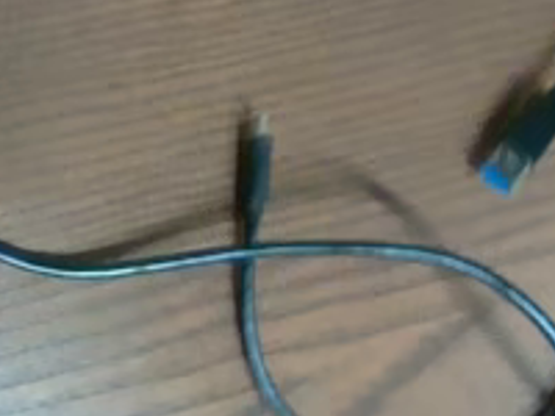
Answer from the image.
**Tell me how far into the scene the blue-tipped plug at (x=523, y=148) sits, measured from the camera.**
0.35 metres

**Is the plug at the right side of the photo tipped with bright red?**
No, its tip is blue.

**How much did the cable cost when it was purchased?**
The purchase price of the cable cannot be determined from the photo.

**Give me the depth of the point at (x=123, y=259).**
0.27 metres

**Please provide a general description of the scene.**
The photo shows a dark, glossy cable lying on a brown surface with a wood-grain pattern. One section of the cable curves across the view and passes over another section that ends in a slim connector, while a plug with a blue tip is visible at the right. The image is somewhat blurry, and soft shadows fall across the surface.

